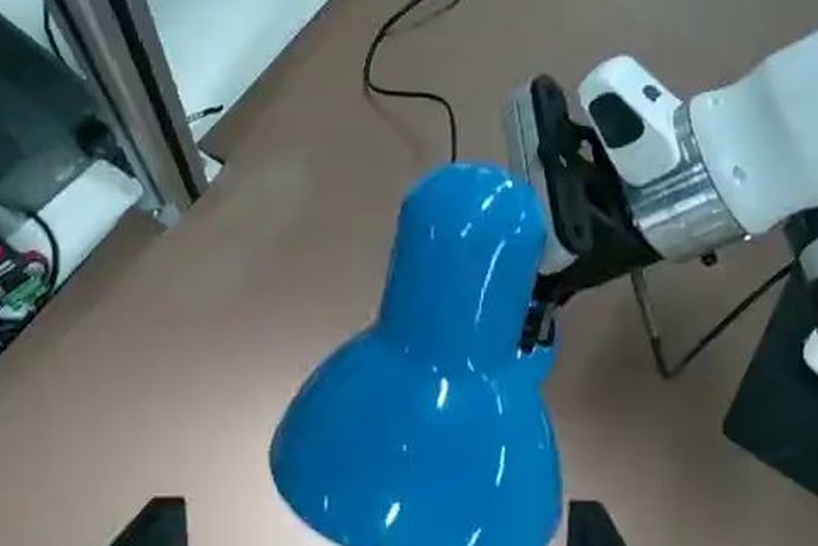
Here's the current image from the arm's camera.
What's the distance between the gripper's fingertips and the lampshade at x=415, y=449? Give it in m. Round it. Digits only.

0.06

